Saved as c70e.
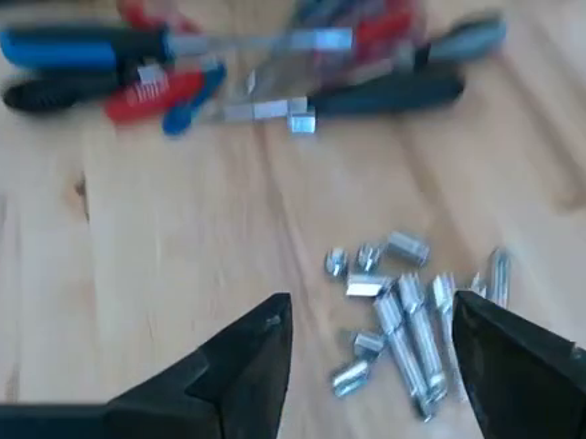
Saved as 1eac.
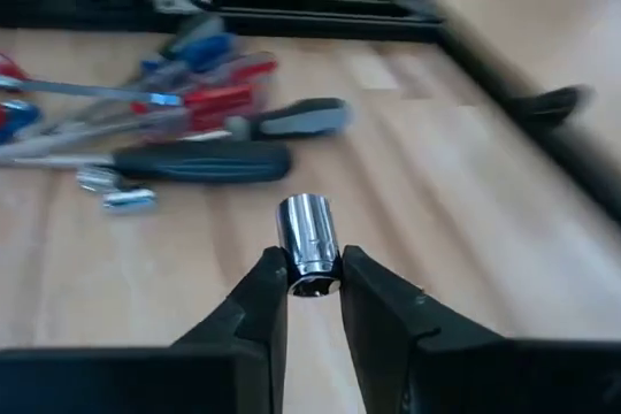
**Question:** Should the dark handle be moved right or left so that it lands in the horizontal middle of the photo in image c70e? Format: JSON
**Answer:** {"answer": "left"}

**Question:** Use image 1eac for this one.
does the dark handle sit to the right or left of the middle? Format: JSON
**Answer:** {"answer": "left"}

